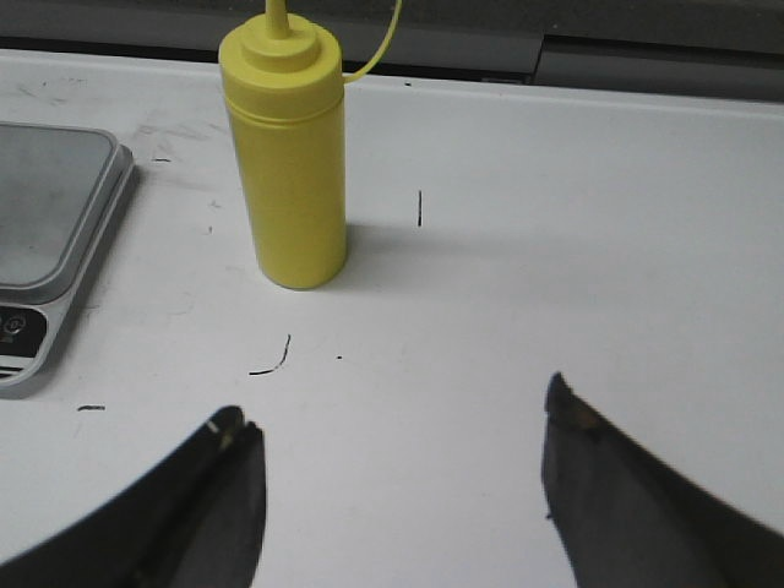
- does the gripper need to shift right to line up with the scale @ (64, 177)
(yes/no)
- No.
